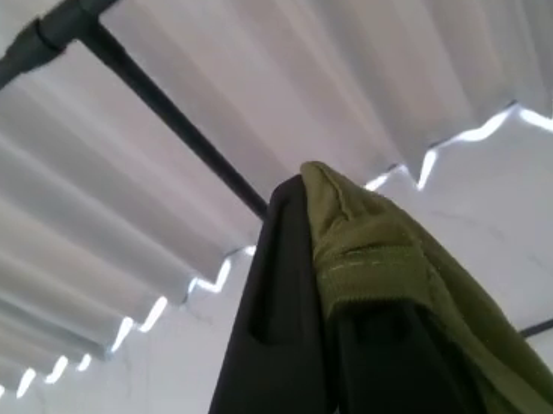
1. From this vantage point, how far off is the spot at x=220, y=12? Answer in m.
Approx. 1.11 metres
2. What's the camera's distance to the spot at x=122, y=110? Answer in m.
Approx. 1.24 metres
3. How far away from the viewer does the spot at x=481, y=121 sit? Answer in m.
Approx. 1.46 metres
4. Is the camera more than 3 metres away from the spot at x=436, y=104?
Nope
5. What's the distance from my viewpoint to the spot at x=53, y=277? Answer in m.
Approx. 1.60 metres
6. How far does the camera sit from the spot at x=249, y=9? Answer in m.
Approx. 1.11 metres
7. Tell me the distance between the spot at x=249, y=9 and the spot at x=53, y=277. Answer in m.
Approx. 1.09 metres
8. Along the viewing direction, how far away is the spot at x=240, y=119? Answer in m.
Approx. 1.35 metres
